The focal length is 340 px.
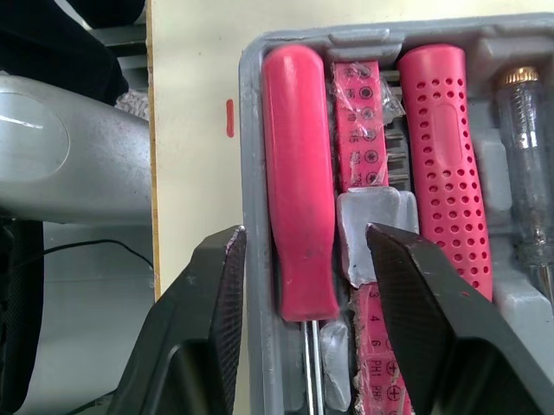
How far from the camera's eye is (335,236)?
0.117 metres

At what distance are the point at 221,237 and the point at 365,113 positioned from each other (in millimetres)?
70

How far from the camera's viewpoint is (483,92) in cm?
12.5

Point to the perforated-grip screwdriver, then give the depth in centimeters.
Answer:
(442, 165), 11.2 centimeters

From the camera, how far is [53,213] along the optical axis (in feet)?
0.734

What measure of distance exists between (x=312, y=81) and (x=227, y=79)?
0.044 m

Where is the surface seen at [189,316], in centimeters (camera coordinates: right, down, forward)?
(-1.6, 1.9, 5.9)

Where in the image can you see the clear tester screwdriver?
(523,189)

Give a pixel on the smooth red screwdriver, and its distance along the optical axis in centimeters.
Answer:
(299, 173), 11.1 centimeters

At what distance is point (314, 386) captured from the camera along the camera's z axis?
11.2 centimetres

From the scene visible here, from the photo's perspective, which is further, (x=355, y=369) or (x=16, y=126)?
(x=16, y=126)

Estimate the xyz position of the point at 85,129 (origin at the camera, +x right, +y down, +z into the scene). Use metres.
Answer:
(-0.130, -0.053, 0.223)

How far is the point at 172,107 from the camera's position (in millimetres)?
143

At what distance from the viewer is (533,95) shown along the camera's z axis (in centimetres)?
11.9

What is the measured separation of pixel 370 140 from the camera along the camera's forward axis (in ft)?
0.385

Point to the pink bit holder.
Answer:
[360,120]

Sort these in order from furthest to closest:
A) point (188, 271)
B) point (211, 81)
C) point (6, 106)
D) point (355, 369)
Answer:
point (6, 106), point (211, 81), point (355, 369), point (188, 271)

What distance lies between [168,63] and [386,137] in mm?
98

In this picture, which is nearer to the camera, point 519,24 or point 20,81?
point 519,24

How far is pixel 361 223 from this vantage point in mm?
115

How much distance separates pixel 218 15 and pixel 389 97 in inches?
3.28
